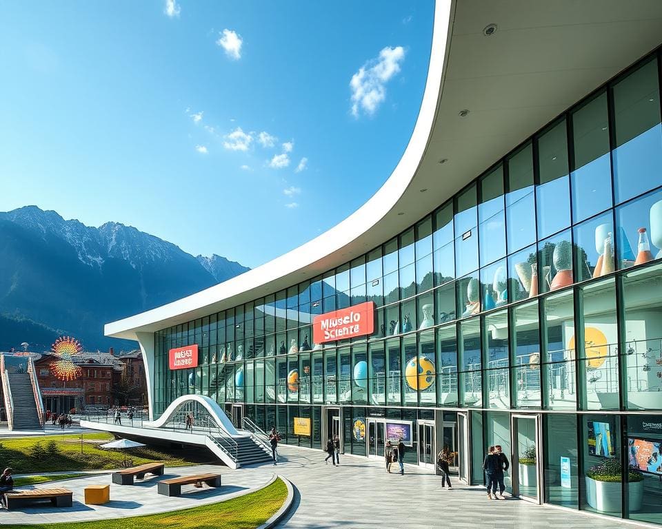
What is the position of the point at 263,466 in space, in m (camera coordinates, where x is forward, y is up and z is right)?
(29.56, -9.54, -3.17)

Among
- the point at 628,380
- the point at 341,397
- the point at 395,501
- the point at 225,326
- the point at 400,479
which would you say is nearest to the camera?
the point at 628,380

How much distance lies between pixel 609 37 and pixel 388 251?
17273 mm

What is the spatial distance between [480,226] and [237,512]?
1199 centimetres

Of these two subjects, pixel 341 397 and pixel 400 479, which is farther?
pixel 341 397

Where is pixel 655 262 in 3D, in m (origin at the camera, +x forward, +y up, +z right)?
(13.66, 0.04, 7.06)

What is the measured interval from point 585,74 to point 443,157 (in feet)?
17.4

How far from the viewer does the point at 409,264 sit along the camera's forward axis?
89.8ft

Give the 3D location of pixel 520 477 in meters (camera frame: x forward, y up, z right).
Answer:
(18.55, -6.31, 5.62)

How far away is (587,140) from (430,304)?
10.7m

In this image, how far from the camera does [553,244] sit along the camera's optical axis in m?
17.4

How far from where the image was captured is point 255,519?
16250 millimetres

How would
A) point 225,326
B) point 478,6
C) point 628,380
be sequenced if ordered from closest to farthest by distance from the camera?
1. point 478,6
2. point 628,380
3. point 225,326

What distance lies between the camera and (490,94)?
50.1ft

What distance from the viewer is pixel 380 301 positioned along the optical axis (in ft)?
97.8

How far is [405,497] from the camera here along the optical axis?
19.0m

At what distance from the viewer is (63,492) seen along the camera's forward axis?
20797mm

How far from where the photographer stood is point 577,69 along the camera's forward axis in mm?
14562

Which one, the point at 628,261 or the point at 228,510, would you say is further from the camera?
the point at 228,510

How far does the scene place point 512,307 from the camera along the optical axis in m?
19.4

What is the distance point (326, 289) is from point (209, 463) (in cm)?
1112

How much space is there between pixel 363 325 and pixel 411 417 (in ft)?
18.3

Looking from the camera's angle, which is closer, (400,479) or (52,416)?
(400,479)
